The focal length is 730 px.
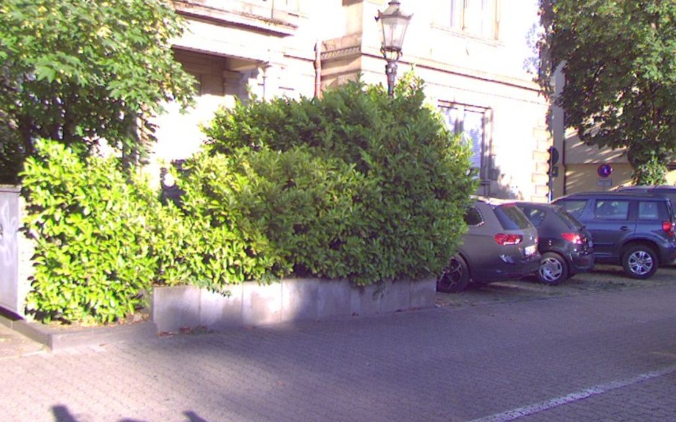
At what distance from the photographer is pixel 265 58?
577 inches

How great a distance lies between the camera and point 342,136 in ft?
29.7

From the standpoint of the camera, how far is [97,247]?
6.62 meters

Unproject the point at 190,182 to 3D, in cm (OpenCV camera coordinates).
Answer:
(-148, -28, 733)

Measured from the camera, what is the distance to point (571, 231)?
503 inches

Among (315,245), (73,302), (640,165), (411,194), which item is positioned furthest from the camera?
(640,165)

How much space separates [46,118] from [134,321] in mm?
2772

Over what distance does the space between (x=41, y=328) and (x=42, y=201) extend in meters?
1.09

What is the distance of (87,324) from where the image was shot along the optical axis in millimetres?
6615

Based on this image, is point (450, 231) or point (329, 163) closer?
point (329, 163)

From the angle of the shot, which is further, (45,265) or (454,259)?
(454,259)

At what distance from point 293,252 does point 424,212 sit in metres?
1.83

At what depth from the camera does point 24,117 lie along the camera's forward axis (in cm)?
826

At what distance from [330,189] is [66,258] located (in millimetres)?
2994

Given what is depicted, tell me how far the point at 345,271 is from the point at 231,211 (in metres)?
1.72

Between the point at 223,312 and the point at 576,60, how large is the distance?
17771 mm

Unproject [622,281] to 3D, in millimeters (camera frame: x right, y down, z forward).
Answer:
(5112, 1229, 13303)

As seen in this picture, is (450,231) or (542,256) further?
(542,256)

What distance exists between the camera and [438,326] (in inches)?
318

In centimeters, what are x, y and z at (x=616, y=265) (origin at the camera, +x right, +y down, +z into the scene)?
(613, 116, 1630)

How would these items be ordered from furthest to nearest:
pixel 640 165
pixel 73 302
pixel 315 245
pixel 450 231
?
pixel 640 165, pixel 450 231, pixel 315 245, pixel 73 302

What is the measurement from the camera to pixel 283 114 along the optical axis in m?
10.0

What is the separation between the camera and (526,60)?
2068 centimetres
